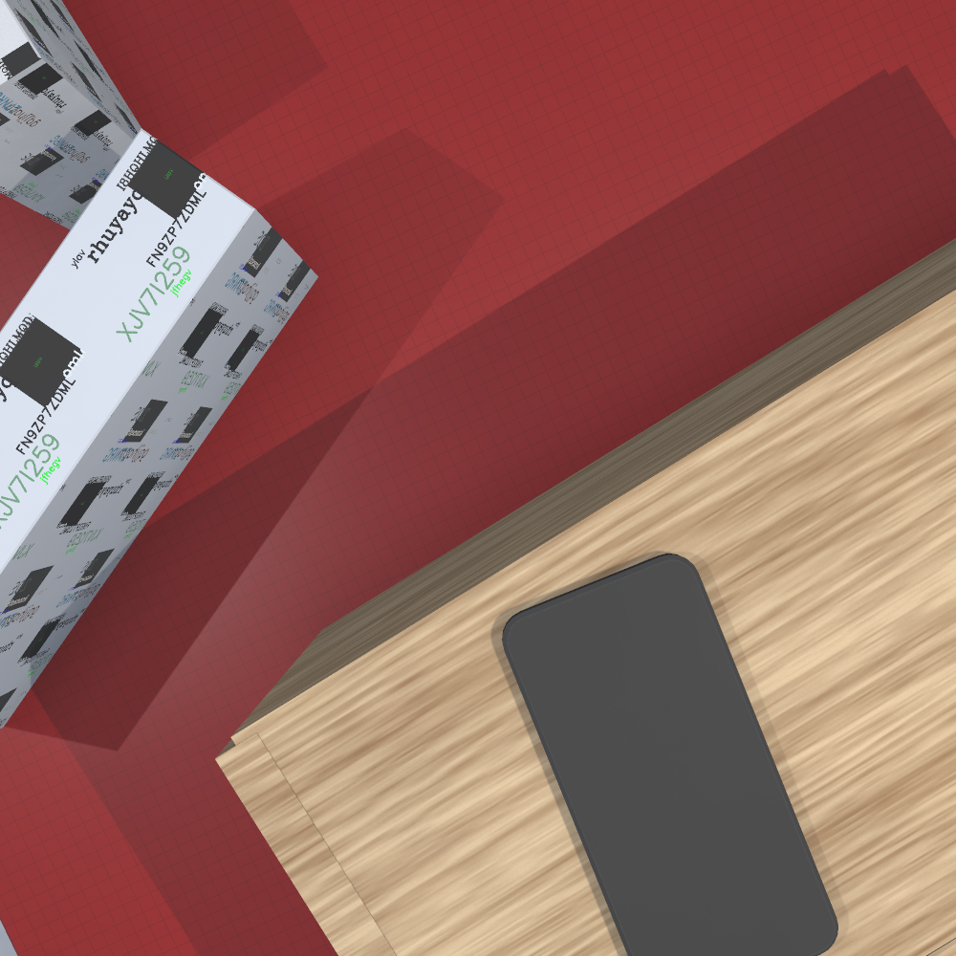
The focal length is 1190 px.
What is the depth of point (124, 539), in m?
0.633
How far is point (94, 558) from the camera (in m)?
0.598
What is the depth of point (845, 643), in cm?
41.3
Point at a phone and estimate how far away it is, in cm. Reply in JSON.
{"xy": [667, 769], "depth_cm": 40.5}
